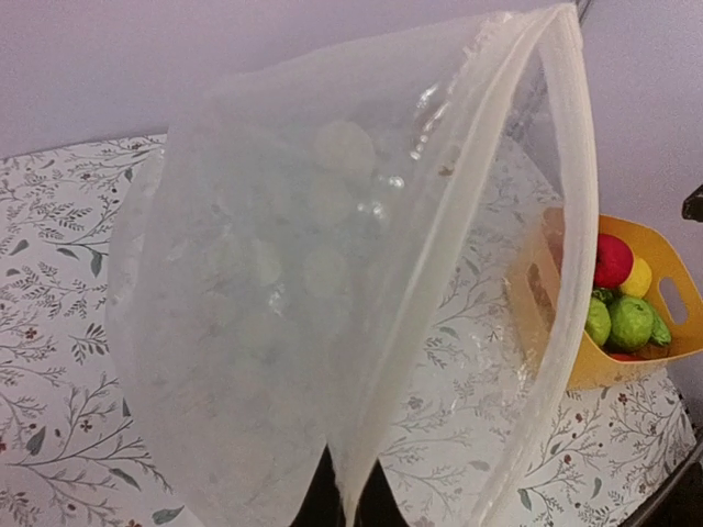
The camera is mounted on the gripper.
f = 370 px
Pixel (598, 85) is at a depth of 21.8 inches.
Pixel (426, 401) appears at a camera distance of 13.9 inches.
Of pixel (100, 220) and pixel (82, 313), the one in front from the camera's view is pixel (82, 313).
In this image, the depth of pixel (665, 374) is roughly 16.8 inches.
